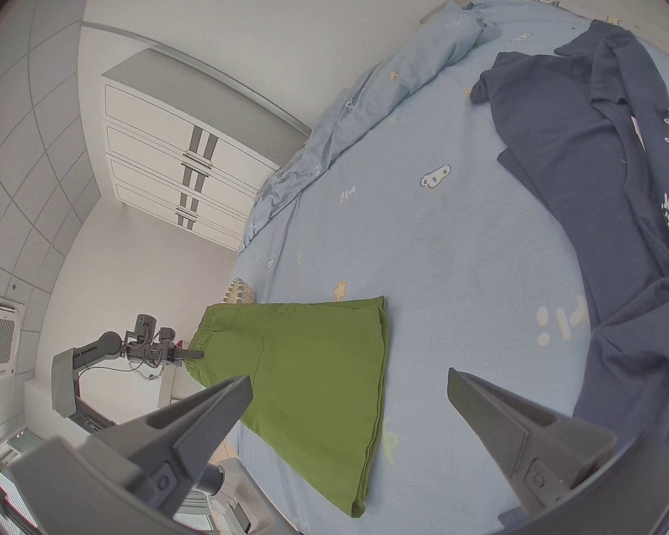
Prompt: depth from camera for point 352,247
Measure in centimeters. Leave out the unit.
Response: 38.1

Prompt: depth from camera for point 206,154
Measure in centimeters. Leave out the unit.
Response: 128.0

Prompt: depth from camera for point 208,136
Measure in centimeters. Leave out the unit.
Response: 115.5

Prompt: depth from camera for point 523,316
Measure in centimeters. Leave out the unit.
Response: 13.8

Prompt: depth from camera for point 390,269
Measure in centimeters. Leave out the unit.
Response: 28.8

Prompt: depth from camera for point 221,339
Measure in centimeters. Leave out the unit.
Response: 45.4

